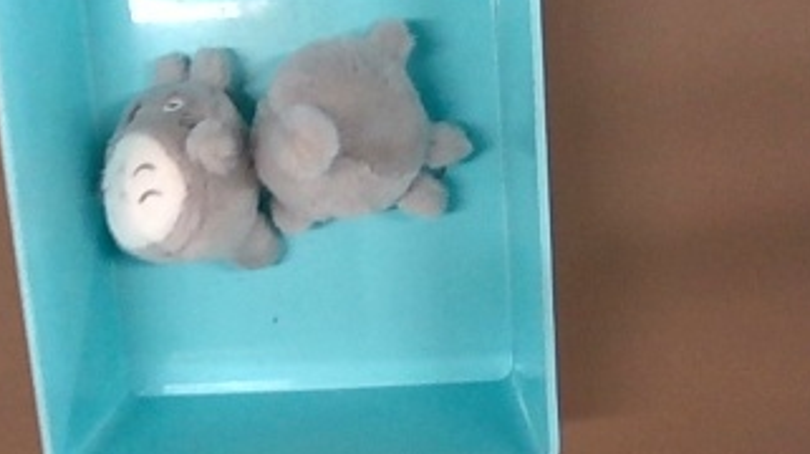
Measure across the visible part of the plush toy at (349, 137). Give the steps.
Physical size ≈ 8.5 cm
Edge pixels: (256, 167), (424, 113)
Size in the image = √((424 - 256)² + (167 - 113)²) = 176 px
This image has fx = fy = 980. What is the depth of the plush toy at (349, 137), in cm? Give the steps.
Depth = focal length · physical size / size in the image = 980 · 8.5 / 176 = 47.3 cm
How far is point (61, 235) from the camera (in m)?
0.490
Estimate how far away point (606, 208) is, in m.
0.522
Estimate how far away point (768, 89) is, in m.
0.504
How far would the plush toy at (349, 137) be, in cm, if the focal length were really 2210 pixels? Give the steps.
Depth = focal length · physical size / size in the image = 2210 · 8.5 / 176 = 106.7 cm
